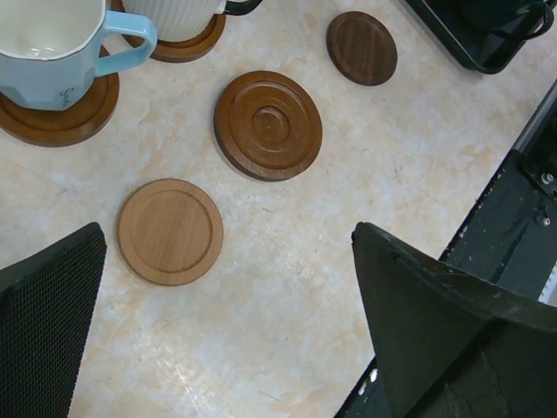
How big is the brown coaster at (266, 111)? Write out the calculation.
Physical size ≈ 10.7 cm
Opposite edges: (236, 79), (298, 172)
Size in pixels = √((298 − 236)² + (172 − 79)²) = 112 px
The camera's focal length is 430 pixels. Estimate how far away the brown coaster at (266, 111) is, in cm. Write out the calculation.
Distance = focal length × physical size / size in pixels = 430 × 10.7 / 112 = 41.1 cm
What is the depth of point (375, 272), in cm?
12.7
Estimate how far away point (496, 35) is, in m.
0.548
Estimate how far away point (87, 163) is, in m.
0.359
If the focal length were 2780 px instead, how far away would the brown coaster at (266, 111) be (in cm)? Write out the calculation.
Distance = focal length × physical size / size in pixels = 2780 × 10.7 / 112 = 265.6 cm
